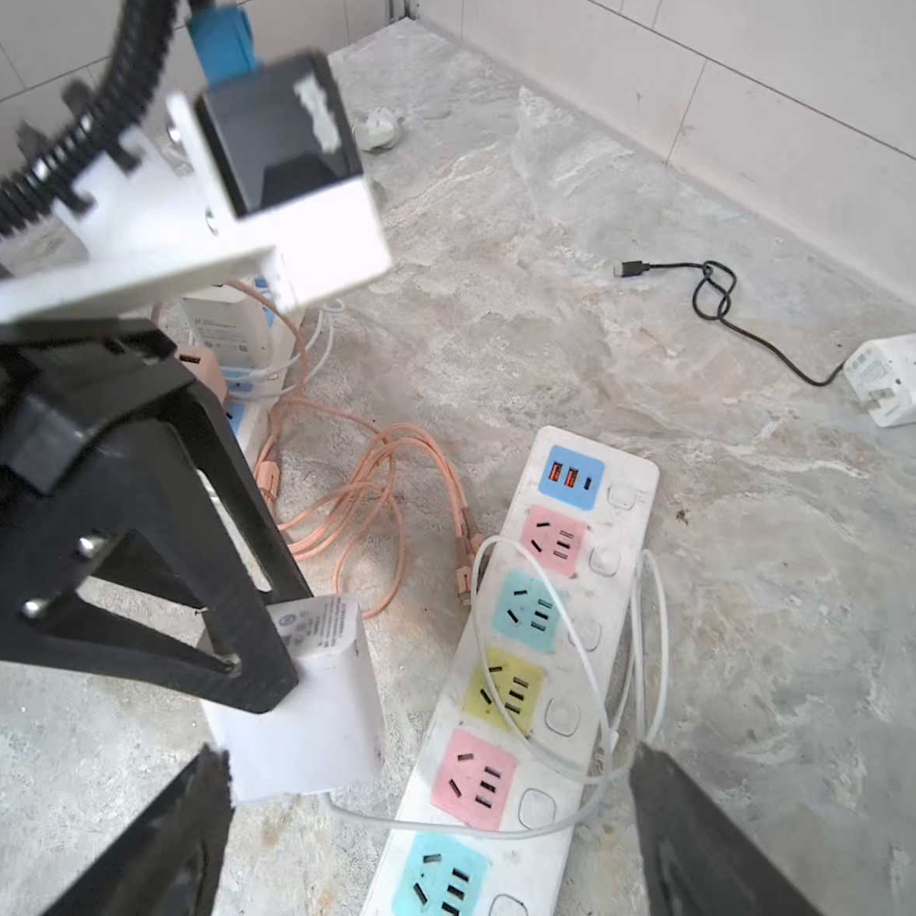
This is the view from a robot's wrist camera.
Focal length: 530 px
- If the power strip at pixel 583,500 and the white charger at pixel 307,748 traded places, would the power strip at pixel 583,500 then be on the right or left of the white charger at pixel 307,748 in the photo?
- Left.
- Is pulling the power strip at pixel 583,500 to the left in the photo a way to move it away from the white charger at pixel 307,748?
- No.
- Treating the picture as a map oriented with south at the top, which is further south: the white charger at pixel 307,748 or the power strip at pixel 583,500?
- The power strip.
